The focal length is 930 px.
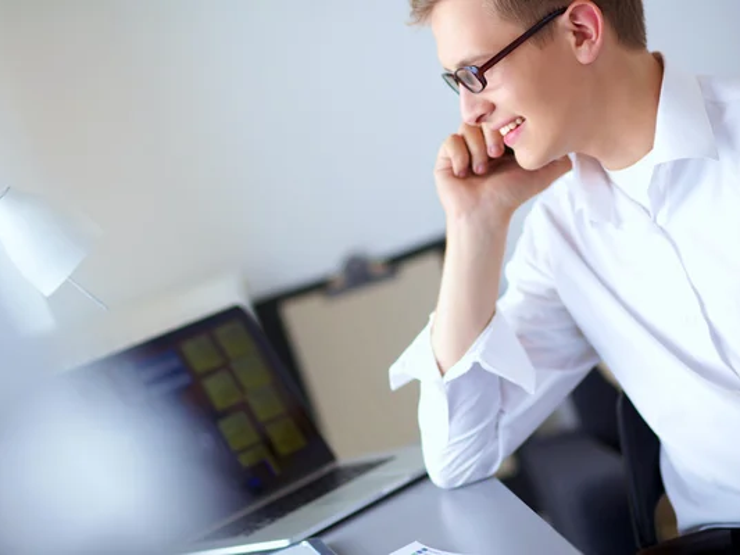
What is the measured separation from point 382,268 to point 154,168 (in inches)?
21.9

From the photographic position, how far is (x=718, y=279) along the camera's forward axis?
1.24 metres

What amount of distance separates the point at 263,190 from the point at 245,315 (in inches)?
17.2

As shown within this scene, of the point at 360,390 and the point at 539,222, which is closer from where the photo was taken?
the point at 539,222

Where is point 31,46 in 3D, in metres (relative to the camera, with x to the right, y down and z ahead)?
(-0.66, -0.45, 1.82)

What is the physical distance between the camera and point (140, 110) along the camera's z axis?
6.29 ft

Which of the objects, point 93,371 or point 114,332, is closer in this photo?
point 93,371

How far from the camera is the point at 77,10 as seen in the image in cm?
184

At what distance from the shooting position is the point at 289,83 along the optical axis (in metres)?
2.01

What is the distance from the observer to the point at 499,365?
130 centimetres

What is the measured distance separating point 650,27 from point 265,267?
1059 millimetres

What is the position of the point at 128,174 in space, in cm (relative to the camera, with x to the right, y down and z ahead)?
(-50, -21, 192)

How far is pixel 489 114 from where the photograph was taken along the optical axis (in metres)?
1.29

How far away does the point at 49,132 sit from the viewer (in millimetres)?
1847

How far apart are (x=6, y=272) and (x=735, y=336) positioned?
112 centimetres

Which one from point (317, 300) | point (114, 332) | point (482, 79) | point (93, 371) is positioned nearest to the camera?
point (482, 79)

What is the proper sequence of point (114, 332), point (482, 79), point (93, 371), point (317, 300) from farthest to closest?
point (317, 300), point (114, 332), point (93, 371), point (482, 79)

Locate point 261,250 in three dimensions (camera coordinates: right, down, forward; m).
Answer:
(-0.24, -0.06, 2.06)

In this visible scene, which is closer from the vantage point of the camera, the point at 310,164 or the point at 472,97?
the point at 472,97

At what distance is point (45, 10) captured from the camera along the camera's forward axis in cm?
182

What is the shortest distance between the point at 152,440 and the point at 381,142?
912 millimetres

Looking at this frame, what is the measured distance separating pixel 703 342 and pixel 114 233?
120 centimetres

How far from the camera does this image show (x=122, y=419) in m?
1.49
